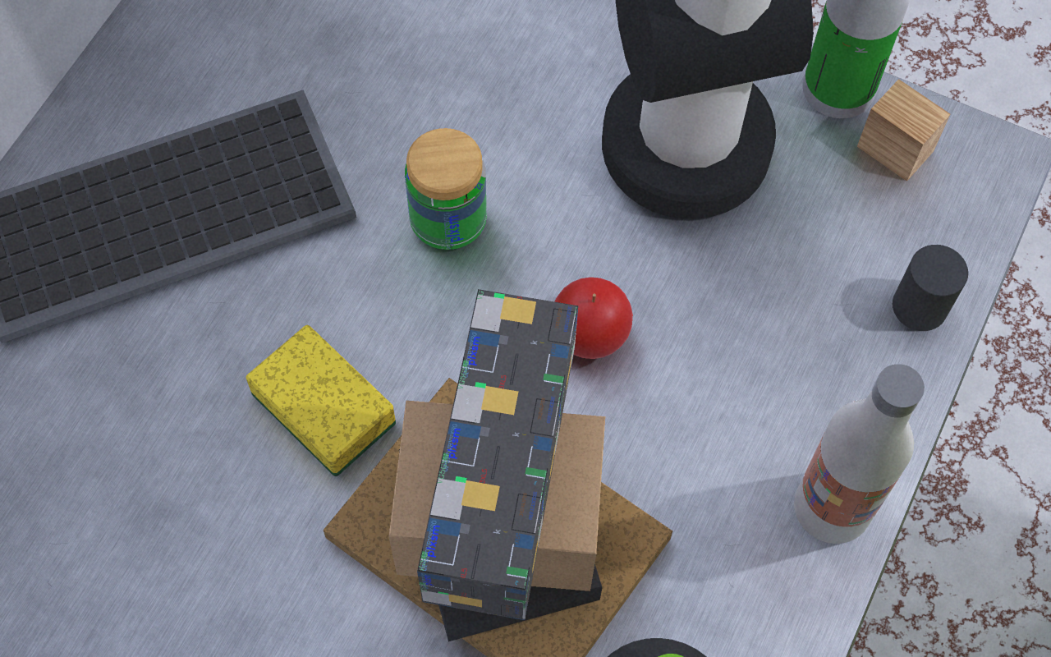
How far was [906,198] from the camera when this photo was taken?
4.375 ft

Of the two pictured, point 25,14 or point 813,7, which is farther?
point 813,7

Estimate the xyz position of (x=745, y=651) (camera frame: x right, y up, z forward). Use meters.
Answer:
(0.162, -0.237, 1.165)

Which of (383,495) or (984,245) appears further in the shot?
(984,245)

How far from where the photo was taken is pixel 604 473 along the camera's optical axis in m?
1.224

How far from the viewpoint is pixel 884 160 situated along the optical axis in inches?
52.82

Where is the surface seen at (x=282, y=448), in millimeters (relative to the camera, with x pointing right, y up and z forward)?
(-188, -93, 1230)

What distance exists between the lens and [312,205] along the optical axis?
1.305 m

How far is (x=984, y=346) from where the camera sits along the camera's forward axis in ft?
6.863

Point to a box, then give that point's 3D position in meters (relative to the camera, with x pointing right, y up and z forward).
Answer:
(498,456), at (-0.017, -0.081, 1.004)

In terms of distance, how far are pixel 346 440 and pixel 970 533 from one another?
3.472 ft

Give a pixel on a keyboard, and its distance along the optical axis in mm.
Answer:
(164, 213), 1300 mm

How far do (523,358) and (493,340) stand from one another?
24 millimetres

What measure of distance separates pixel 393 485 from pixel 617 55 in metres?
0.447

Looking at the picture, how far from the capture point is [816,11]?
2.324m

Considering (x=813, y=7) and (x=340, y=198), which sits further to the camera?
(x=813, y=7)

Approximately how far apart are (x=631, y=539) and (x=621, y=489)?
0.052 metres

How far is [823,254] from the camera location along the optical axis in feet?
4.295

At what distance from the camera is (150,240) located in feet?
4.230
